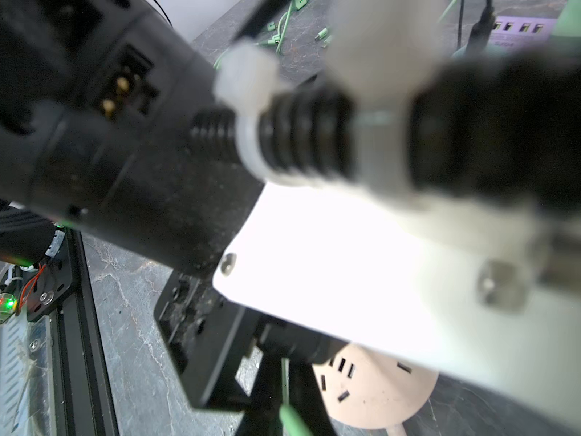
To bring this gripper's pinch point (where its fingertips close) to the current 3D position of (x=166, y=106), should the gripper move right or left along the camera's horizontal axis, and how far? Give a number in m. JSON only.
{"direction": "left", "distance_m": 0.020}

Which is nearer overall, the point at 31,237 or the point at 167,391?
the point at 167,391

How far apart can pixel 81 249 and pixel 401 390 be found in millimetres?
406

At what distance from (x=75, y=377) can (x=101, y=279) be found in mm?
97

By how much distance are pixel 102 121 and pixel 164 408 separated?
9.79 inches

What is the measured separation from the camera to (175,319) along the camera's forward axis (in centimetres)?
8.0

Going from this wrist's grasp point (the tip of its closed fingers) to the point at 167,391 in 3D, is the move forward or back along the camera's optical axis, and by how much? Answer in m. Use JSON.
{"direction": "forward", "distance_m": 0.119}

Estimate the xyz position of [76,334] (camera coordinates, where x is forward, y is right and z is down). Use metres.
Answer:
(0.270, -0.243, 0.123)

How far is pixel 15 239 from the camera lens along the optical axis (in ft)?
0.947

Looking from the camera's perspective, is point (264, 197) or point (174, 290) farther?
point (174, 290)

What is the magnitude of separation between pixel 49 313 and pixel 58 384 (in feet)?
0.302

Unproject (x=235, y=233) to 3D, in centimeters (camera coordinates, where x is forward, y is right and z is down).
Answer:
(5.9, -1.4, 0.3)

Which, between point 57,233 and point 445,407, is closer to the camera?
point 445,407

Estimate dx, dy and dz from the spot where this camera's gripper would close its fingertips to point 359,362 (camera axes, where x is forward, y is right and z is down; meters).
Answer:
(0.061, 0.047, 0.035)

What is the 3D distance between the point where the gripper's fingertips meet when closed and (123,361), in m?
0.233

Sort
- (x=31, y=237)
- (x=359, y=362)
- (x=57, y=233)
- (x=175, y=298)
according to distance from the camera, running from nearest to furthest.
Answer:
(x=175, y=298) < (x=359, y=362) < (x=31, y=237) < (x=57, y=233)

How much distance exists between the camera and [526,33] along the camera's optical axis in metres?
0.220

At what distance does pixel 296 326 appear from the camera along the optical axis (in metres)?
0.062

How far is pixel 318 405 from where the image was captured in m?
0.064

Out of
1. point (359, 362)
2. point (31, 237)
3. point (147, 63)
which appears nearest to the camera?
point (147, 63)

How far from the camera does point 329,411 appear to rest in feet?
0.489

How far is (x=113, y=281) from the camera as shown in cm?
28.9

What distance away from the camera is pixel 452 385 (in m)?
0.160

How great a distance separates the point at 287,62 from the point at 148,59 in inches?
14.91

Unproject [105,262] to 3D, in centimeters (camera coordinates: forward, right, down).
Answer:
(30.7, -23.8, 5.3)

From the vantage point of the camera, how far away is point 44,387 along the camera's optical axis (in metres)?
0.249

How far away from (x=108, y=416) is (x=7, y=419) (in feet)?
0.447
